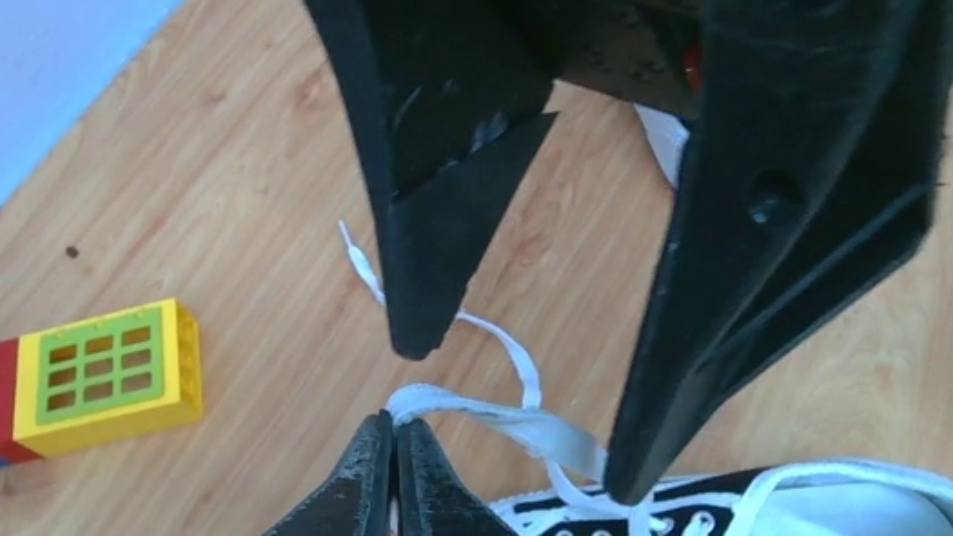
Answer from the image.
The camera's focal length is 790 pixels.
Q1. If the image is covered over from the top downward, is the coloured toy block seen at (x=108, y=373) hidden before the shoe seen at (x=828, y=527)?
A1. yes

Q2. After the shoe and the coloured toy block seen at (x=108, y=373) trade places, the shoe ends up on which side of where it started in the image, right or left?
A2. left

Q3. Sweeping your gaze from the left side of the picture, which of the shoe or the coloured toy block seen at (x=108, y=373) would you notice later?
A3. the shoe

